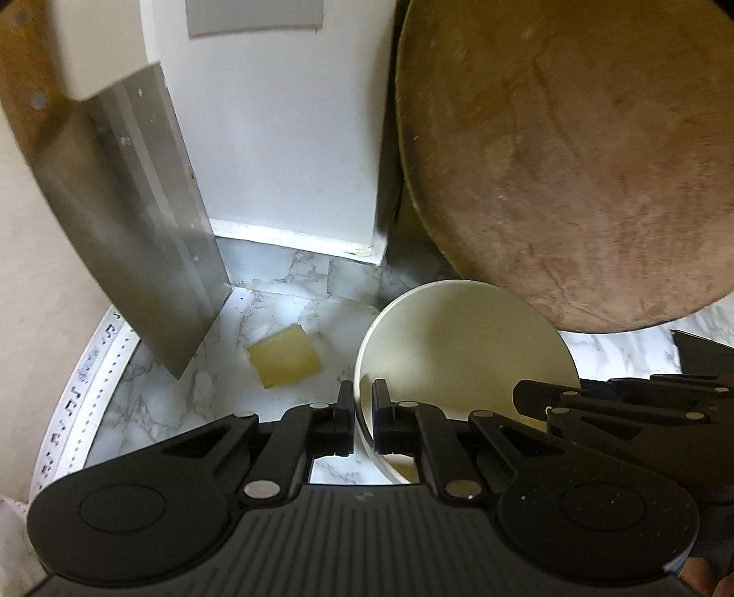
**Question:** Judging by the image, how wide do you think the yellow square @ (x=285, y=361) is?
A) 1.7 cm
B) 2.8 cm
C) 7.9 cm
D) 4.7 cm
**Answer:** D

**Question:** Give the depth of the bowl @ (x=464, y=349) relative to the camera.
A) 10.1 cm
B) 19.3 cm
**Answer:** B

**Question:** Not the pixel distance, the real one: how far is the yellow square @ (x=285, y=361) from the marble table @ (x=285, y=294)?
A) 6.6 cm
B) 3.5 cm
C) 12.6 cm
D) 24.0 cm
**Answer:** A

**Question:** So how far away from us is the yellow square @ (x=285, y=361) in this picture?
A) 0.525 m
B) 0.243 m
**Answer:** B

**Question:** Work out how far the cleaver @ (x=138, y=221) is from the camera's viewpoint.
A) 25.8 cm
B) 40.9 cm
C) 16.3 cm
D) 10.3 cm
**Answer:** C

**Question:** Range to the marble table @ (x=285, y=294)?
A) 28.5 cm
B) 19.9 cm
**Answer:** A

